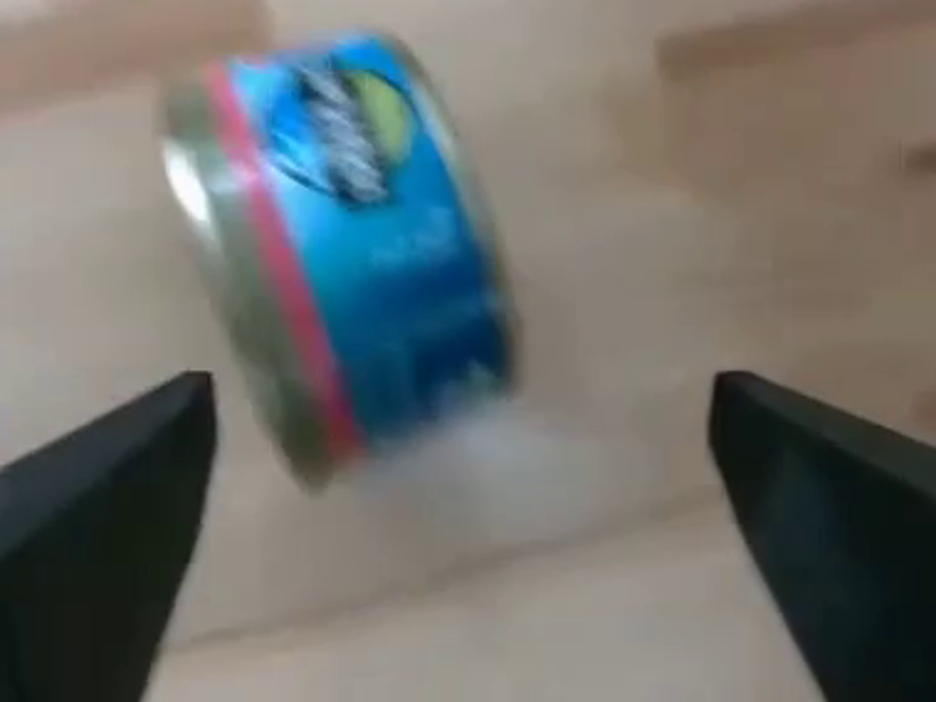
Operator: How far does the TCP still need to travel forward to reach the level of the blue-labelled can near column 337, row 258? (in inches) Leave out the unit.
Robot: 0.7
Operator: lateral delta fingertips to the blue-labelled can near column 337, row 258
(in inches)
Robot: left by 0.7
